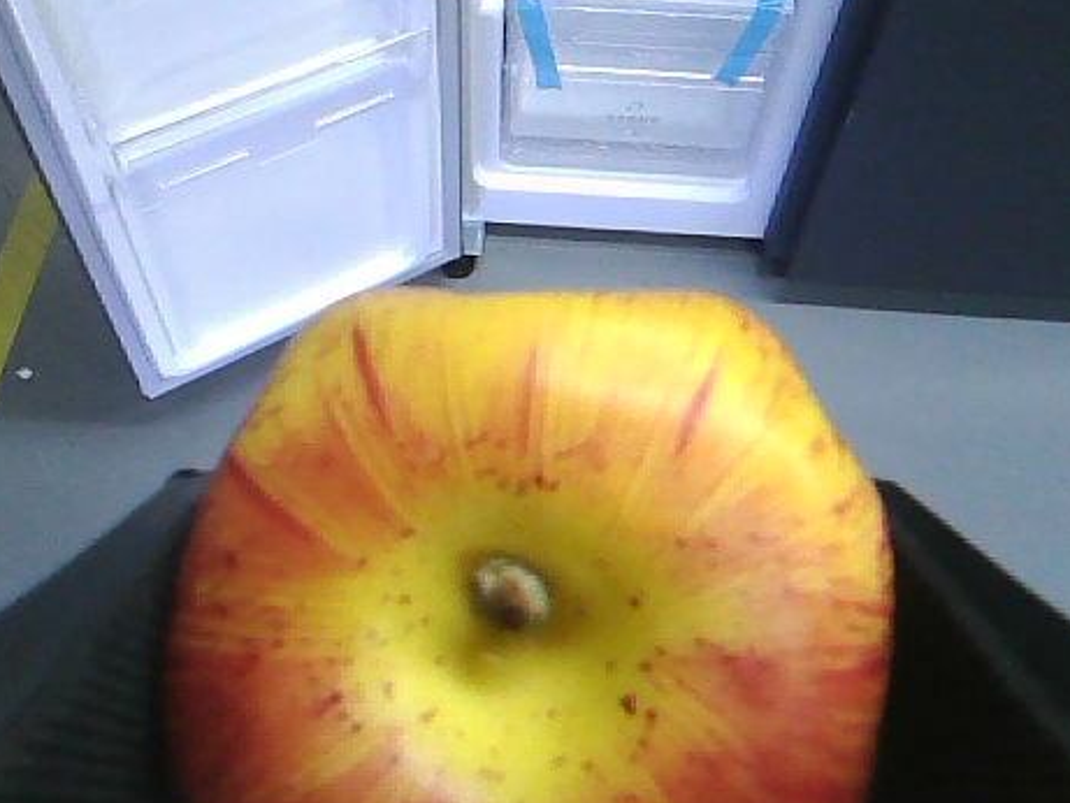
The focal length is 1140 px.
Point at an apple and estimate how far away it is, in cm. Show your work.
Position in the image: (535, 586)
Edge pixels: (179, 577), (890, 577)
Size in the image = 890 - 179 = 711 px
Actual size ≈ 6.1 cm
Depth = focal length · actual size / size in the image = 1140 · 6.1 / 711 = 9.8 cm
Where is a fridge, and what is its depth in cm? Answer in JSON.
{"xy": [323, 12], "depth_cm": 93.7}
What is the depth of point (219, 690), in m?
0.09
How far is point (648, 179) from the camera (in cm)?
135.3
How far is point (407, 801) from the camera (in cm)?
9.0
